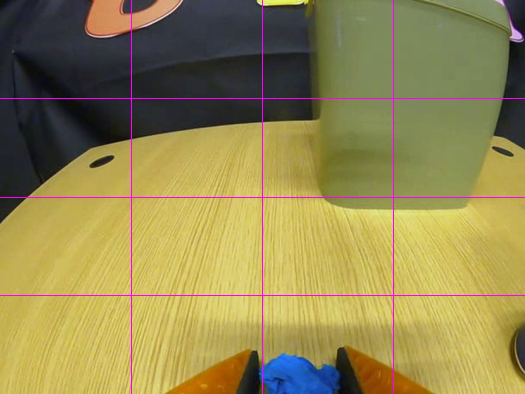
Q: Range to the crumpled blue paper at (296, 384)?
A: 3.9 in
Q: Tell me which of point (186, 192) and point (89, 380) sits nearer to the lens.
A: Point (89, 380)
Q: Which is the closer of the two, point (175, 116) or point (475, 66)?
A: Point (475, 66)
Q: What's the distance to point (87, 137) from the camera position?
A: 24.3 in
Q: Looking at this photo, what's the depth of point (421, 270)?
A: 6.6 in
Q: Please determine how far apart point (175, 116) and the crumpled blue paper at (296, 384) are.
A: 25.3 in
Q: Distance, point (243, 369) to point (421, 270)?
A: 5.7 in
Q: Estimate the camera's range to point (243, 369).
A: 4.1 in
